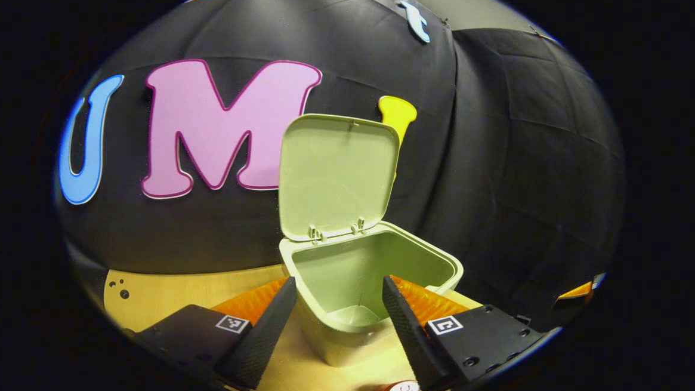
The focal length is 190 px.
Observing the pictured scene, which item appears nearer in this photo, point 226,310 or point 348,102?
point 226,310

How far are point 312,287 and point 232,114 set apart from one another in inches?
15.07

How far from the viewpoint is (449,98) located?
25.72 inches

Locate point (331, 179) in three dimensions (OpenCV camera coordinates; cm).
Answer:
(-2.1, -2.4, 26.0)

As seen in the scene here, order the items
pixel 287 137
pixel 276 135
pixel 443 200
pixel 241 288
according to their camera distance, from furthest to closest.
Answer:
pixel 443 200, pixel 241 288, pixel 276 135, pixel 287 137

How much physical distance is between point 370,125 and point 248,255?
43.3cm

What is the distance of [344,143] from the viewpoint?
0.251 m

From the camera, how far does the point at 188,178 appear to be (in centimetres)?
25.9

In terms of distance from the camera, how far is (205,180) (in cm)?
28.1

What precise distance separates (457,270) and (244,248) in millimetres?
438

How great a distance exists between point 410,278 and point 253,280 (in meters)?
0.430

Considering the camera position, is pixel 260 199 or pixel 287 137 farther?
pixel 260 199

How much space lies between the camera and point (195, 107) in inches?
8.44

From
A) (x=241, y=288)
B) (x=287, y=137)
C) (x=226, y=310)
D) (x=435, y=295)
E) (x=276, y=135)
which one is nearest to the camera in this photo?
(x=226, y=310)

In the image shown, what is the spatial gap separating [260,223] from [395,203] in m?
0.443

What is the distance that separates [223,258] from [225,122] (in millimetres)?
354

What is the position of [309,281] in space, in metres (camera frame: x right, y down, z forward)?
(-0.066, 0.173, 0.302)

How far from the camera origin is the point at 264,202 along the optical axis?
379 mm

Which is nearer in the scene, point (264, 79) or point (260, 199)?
point (264, 79)

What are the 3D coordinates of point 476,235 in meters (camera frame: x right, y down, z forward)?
(0.554, 0.193, 0.664)

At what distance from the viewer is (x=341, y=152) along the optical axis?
254 millimetres

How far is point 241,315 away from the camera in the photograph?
75 mm

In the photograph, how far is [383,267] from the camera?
34.4cm
